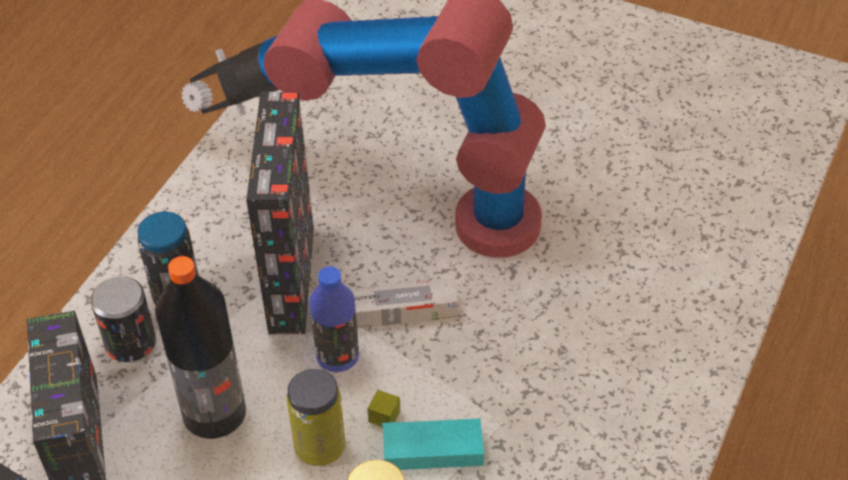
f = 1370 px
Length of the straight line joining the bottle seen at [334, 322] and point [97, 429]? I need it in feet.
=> I'd say 1.1 feet.
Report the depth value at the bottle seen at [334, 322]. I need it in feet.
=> 6.0 feet from the camera.
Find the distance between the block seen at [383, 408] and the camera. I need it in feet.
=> Roughly 6.0 feet from the viewpoint.
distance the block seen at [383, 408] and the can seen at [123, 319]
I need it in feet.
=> My estimate is 1.2 feet.
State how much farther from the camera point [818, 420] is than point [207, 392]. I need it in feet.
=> 3.1 feet.
